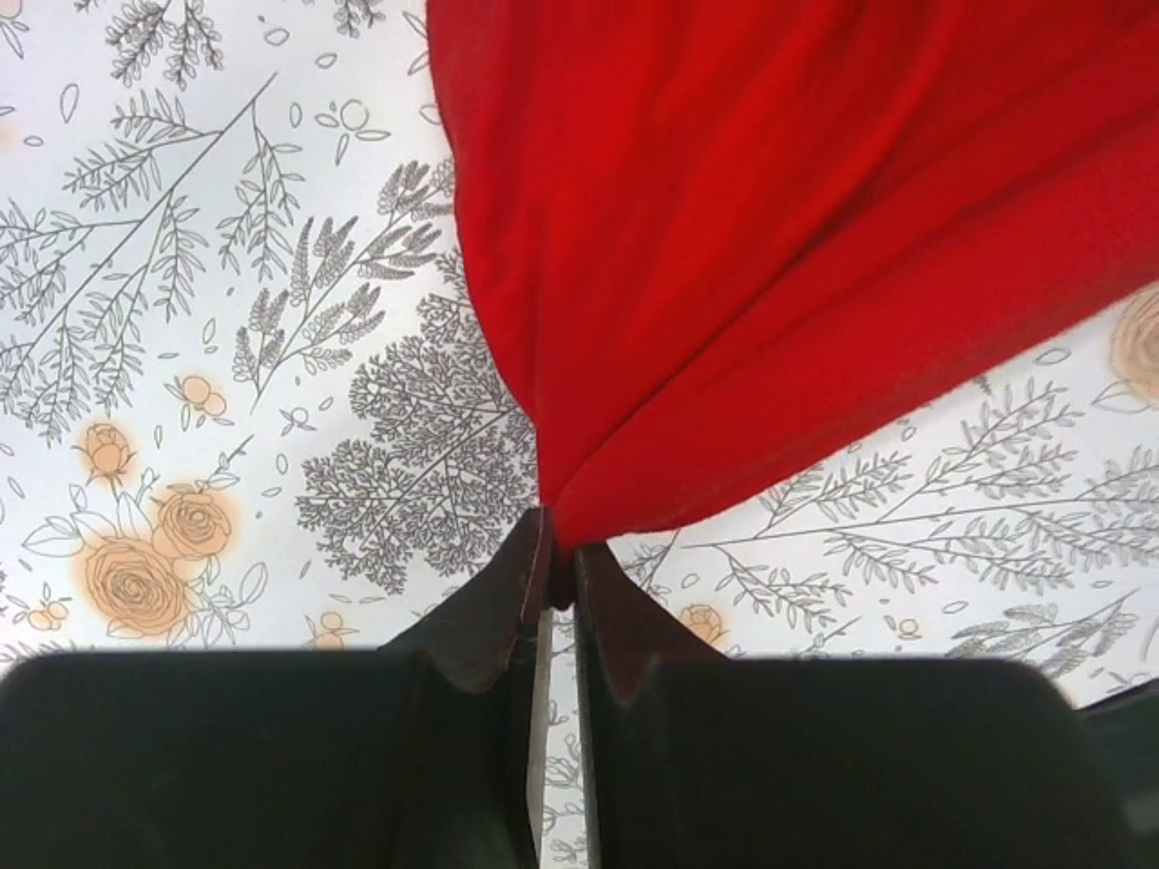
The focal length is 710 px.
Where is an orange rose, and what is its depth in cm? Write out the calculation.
Position in the image: (134, 587)
Opposite edges: (98, 549), (173, 625)
Apparent size = sqrt((173 - 98)^2 + (625 - 549)^2) = 107 px
Actual size ≈ 4.0 cm
Distance from the camera = focal length * actual size / apparent size = 710 * 4.0 / 107 = 26.5 cm
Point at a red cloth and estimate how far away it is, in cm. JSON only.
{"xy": [757, 225], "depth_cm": 20.1}
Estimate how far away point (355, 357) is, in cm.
23.1
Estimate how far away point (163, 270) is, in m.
0.226
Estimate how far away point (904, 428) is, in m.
0.223
